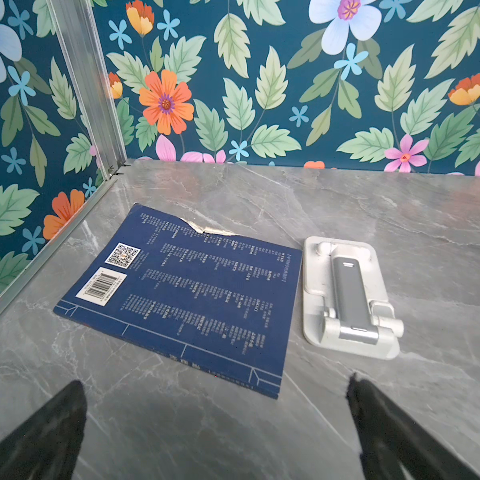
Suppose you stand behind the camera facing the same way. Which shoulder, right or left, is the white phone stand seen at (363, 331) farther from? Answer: Left.
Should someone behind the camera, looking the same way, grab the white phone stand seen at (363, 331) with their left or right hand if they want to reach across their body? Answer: Left.
